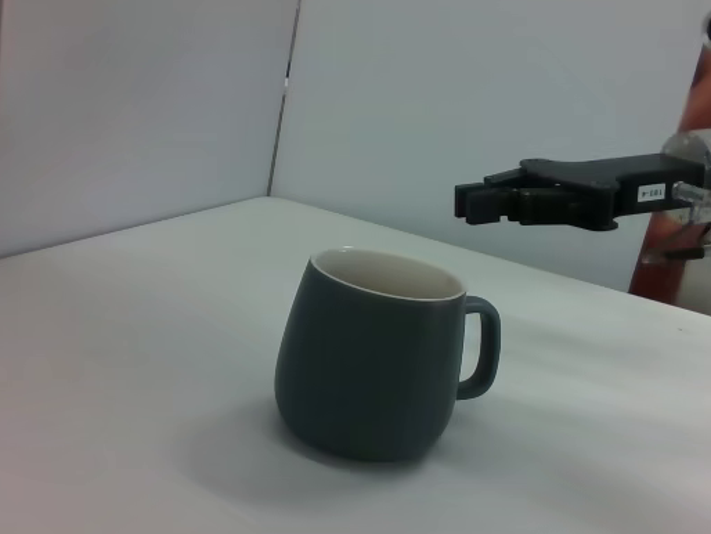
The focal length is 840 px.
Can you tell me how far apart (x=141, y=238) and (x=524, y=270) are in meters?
0.367

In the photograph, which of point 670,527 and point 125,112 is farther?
point 125,112

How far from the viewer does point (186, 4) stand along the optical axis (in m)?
0.686

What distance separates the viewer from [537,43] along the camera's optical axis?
81.6 cm

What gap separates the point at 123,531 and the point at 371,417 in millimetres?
125

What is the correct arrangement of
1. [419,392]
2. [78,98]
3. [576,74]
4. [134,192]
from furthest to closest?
[576,74] → [134,192] → [78,98] → [419,392]

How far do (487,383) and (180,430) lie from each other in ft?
0.611

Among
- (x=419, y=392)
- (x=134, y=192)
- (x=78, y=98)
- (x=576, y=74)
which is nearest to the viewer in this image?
(x=419, y=392)

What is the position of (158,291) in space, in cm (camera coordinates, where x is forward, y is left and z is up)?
(57.9, 13.6, -1.7)

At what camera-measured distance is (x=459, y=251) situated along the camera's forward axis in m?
0.859

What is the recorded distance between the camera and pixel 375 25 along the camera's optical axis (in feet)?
2.825

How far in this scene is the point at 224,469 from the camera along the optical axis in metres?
0.377

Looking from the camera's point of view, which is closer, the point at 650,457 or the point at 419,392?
the point at 419,392

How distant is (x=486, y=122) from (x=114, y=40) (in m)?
0.384

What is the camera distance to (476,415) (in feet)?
1.583

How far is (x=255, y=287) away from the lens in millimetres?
627

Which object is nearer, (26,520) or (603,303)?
(26,520)

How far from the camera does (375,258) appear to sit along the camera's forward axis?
454 millimetres

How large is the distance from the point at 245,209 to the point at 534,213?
456 mm

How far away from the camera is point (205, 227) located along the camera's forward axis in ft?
2.489

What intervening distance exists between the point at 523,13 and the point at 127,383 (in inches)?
21.91

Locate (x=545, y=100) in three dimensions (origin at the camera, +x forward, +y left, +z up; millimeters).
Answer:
(825, -184, 162)

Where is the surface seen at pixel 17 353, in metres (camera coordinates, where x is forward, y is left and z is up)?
(0.450, 0.181, -0.046)
